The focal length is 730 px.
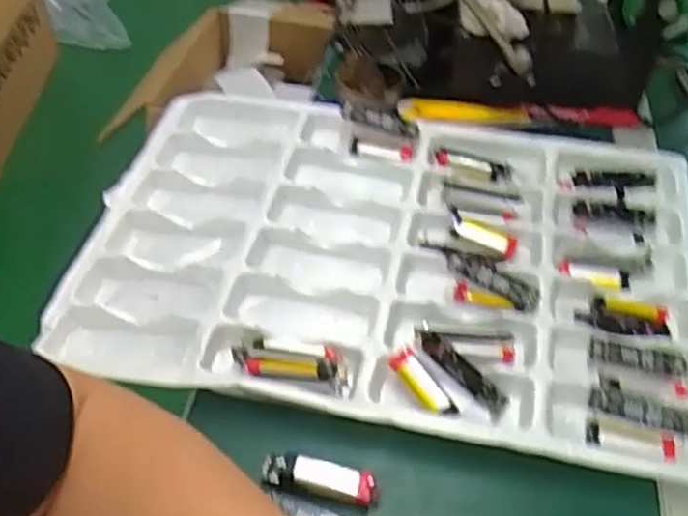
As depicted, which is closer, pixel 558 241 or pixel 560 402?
pixel 560 402

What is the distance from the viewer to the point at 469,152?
638 millimetres

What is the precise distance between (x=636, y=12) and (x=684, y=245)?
0.776ft

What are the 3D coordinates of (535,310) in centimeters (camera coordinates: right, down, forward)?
(13.6, 3.7, 50.5)

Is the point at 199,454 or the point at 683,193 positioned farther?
the point at 683,193

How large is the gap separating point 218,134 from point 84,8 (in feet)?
6.874

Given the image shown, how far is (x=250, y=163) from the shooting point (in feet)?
2.078

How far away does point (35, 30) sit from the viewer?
218.9 centimetres

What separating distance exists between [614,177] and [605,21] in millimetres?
161

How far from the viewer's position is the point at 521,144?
0.645 metres

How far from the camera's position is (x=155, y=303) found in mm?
525

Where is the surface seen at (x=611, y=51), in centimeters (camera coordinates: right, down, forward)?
(24.9, -19.2, 66.8)

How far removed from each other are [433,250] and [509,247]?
0.195ft

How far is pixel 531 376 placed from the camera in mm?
466

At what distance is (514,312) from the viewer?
51.1cm

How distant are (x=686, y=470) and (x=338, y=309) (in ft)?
0.826

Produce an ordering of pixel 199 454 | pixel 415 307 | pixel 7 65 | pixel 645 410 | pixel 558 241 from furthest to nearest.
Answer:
pixel 7 65
pixel 558 241
pixel 415 307
pixel 645 410
pixel 199 454

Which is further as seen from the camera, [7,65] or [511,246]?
[7,65]

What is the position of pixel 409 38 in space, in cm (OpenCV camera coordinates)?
(7.0, -23.0, 77.1)

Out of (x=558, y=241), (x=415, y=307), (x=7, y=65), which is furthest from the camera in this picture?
(x=7, y=65)

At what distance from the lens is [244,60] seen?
5.409ft

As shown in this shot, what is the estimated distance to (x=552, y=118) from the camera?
70.0cm

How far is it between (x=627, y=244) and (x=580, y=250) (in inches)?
1.50
